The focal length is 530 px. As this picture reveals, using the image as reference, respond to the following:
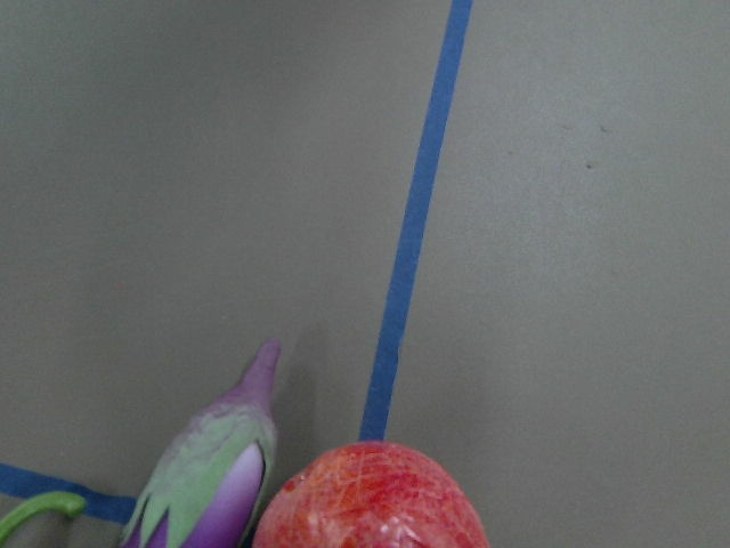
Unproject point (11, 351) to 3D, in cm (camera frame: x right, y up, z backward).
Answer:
(-14.3, -3.2, -21.2)

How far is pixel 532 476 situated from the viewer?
214mm

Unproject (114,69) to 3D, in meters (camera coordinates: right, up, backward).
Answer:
(-0.117, 0.095, -0.246)

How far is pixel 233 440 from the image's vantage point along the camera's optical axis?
0.178 metres

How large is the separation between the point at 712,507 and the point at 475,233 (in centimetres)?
14.9

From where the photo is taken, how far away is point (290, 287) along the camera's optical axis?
0.742 ft

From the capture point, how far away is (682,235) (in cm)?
24.4

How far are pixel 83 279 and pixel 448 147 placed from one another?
17.1cm

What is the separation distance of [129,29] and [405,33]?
0.133 metres

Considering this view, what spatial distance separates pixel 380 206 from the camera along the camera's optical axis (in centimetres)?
23.8

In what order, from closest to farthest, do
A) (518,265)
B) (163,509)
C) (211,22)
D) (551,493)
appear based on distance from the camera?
1. (163,509)
2. (551,493)
3. (518,265)
4. (211,22)

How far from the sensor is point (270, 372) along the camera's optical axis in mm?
204

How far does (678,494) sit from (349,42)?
0.249 meters

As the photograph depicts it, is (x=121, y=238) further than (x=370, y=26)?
No

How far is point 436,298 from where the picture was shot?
9.02 inches

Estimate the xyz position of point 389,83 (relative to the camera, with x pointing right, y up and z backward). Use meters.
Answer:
(0.012, 0.090, -0.252)

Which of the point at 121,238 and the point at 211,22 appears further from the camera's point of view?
the point at 211,22

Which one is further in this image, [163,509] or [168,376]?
[168,376]

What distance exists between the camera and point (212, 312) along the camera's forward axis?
0.221m

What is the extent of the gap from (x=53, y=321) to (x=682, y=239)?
0.916 ft

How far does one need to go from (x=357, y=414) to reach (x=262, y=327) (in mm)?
54

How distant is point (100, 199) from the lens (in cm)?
23.0

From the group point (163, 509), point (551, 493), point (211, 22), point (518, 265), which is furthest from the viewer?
point (211, 22)
